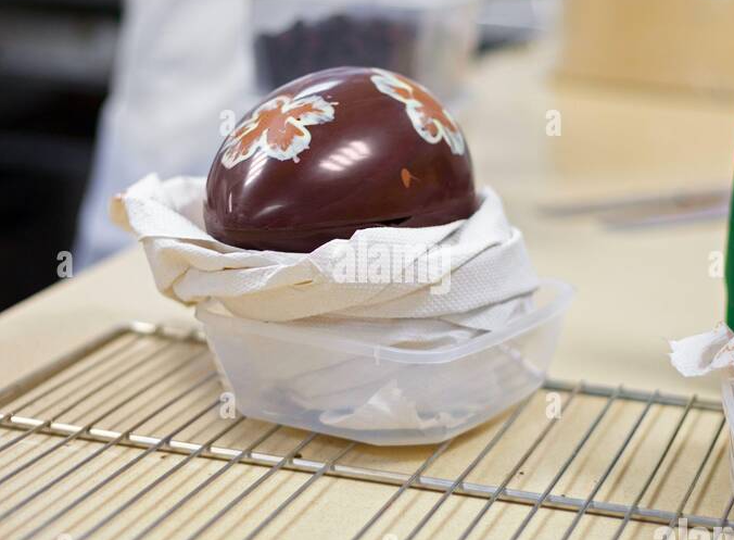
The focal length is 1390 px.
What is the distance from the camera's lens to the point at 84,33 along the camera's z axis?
237cm

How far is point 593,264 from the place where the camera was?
111 centimetres

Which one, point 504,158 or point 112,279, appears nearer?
point 112,279

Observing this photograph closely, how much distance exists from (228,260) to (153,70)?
2.80 feet

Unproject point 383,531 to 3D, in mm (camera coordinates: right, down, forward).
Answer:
(8, 127, 673)

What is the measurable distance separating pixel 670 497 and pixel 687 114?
3.29ft

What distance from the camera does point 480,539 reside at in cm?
67

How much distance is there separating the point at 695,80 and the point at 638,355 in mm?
879

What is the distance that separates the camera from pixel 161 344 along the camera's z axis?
36.2 inches

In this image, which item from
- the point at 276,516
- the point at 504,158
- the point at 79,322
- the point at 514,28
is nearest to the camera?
the point at 276,516

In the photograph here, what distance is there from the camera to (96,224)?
4.85 feet

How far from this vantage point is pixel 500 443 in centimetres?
78

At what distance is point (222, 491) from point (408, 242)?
0.16 meters

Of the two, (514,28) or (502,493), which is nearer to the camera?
(502,493)

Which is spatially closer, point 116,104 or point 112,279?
point 112,279

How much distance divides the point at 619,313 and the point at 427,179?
0.27 m

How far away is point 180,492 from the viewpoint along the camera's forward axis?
2.32 ft

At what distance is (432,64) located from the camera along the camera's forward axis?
4.10 feet

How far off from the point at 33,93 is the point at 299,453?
1757 millimetres

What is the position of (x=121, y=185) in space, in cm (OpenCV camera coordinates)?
(-28, -9, 157)

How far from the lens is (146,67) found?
157 centimetres

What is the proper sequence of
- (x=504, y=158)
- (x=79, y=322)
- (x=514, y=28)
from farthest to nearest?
(x=514, y=28) > (x=504, y=158) > (x=79, y=322)

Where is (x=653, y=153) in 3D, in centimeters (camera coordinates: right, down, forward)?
(30, -12, 147)
